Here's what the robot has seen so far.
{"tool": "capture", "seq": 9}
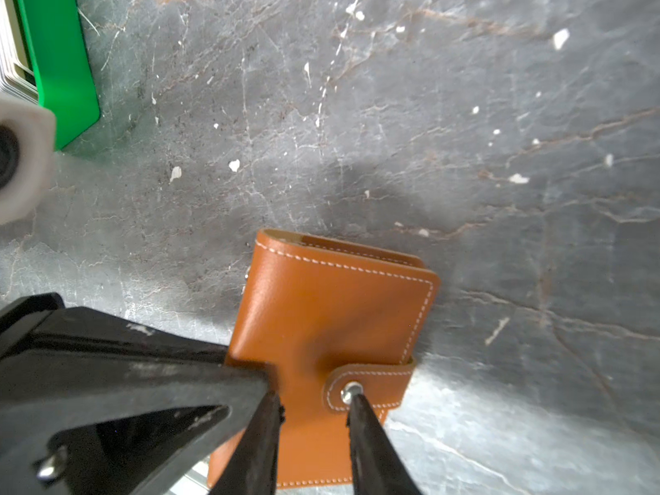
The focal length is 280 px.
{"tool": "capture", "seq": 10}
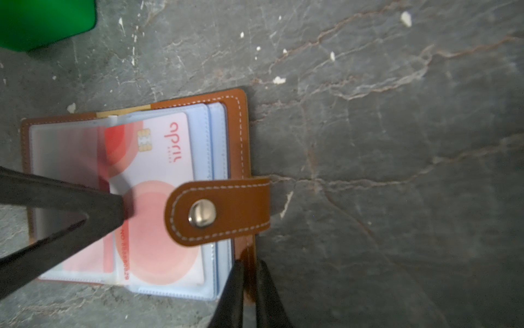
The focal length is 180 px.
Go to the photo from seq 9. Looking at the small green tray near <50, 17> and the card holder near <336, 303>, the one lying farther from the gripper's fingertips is the small green tray.
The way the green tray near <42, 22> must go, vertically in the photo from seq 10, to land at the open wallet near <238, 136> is down.
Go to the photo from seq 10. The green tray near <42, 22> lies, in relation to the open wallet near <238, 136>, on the left side of it in the image.
